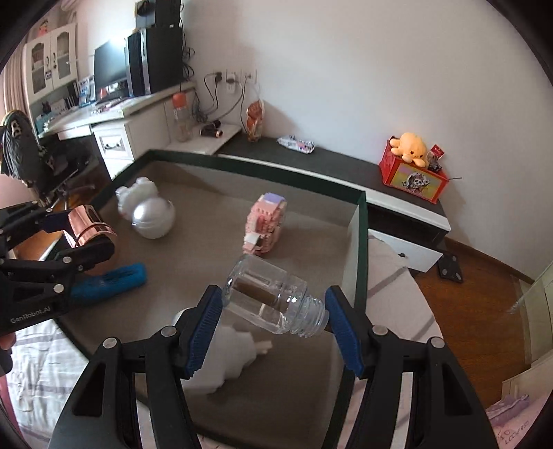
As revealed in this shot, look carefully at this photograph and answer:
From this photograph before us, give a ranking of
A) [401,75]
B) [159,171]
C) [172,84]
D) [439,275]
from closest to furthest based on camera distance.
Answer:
1. [159,171]
2. [401,75]
3. [172,84]
4. [439,275]

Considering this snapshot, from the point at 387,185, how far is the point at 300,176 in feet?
2.901

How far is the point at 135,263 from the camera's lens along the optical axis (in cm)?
18.9

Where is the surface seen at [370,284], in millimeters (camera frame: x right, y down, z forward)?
(98, 48, 195)

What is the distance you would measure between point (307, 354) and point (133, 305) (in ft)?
0.525

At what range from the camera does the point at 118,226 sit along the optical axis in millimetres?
215

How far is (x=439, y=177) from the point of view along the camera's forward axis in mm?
754

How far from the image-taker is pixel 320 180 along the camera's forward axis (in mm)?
213

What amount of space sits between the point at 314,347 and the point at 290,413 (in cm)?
5.9

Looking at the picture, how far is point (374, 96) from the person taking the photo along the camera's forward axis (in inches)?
30.80

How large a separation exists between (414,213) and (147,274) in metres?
0.976

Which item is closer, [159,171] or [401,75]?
[159,171]

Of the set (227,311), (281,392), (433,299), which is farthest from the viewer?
(433,299)

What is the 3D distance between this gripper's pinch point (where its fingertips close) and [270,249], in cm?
8.1

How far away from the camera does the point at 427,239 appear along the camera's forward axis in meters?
0.860

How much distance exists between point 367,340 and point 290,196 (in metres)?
0.186

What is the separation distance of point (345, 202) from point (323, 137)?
97.4 centimetres

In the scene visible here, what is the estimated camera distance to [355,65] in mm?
699

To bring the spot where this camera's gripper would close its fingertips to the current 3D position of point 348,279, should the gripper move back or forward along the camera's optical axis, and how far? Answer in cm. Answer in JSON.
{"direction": "forward", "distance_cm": 4.7}

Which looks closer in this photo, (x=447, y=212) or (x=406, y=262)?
(x=406, y=262)

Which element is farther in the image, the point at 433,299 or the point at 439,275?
the point at 439,275

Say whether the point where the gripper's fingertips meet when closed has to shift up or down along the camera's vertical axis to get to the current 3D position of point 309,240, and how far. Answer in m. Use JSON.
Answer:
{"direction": "up", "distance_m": 0.032}

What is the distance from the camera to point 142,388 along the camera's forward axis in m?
0.111

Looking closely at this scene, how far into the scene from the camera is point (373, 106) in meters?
0.824

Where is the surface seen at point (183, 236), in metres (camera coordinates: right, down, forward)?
(-0.096, -0.001, 0.218)

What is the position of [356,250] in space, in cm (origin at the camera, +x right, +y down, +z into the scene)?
(7.4, 1.2, 17.7)

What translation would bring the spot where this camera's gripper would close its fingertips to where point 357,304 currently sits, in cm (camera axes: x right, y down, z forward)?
(5.8, 1.0, 0.5)
